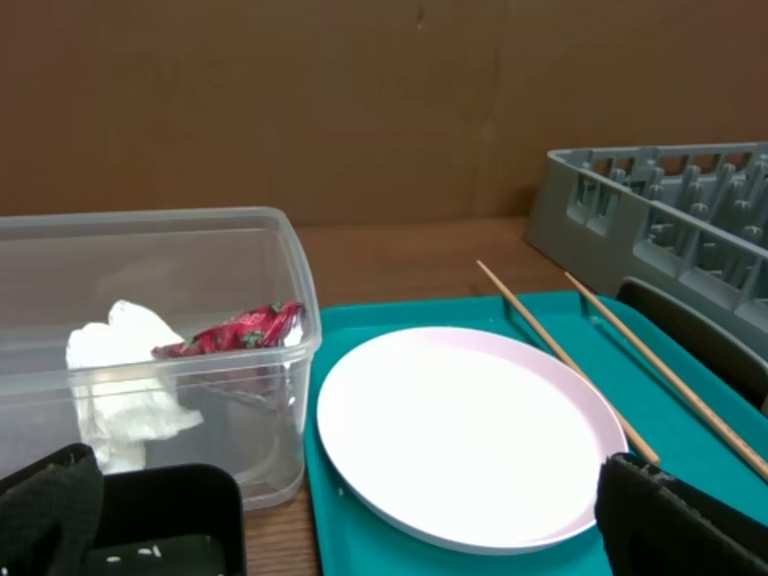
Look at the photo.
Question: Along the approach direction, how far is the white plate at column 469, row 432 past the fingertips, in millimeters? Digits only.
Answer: 187

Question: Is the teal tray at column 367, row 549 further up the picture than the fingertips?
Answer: no

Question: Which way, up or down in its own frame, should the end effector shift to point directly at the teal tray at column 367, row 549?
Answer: down

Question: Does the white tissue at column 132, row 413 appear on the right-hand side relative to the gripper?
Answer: no

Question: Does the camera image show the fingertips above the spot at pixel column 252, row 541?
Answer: yes

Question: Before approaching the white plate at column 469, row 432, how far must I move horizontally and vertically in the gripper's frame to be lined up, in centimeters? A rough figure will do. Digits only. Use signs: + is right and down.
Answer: 7, 16

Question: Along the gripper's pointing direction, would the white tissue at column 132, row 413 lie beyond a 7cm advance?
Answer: yes

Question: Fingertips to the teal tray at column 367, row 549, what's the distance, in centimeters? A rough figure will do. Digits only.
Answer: 19

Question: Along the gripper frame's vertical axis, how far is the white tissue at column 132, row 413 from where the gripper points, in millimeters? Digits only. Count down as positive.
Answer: 84

